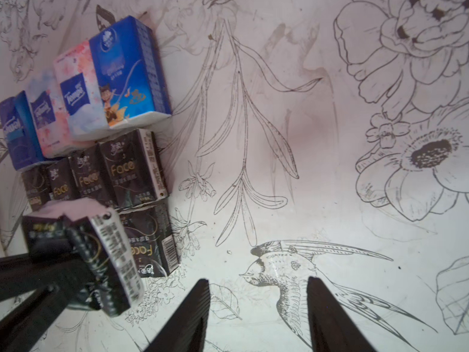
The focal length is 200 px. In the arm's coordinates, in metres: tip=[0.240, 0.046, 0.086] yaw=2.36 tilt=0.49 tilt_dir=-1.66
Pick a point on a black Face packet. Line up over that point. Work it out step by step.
Black Face packet: pixel (36, 182)
Where the gripper would land: (290, 231)
Error right in the picture ≈ -0.288 m
Error up in the picture ≈ 0.029 m
Picture right, in the arm's axes = (cos(yaw), sin(yaw)) = (cos(2.36), sin(2.36)) = (-0.710, 0.704)
Picture up, in the arm's axes = (-sin(yaw), cos(yaw)) = (-0.704, -0.710)
Move = error right × picture right + error up × picture up = -0.288 × (-0.710, 0.704) + 0.029 × (-0.704, -0.710) = (0.184, -0.223) m
Goal = tip + move = (0.240, 0.046) + (0.184, -0.223) = (0.424, -0.177) m
Distance to move = √(0.184² + (-0.223)²) = 0.289 m
Lined up before the move (within 0.02 m)? 0.289 ≥ 0.02, so no
